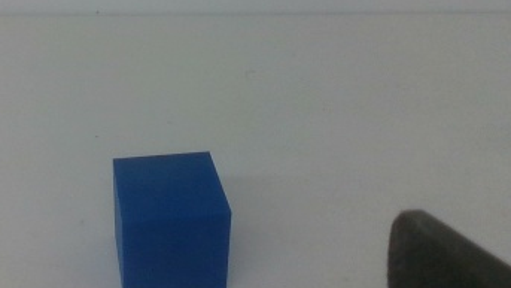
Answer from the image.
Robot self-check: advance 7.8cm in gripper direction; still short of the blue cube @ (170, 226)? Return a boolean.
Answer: True
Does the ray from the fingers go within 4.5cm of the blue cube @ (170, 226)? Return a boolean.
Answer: False
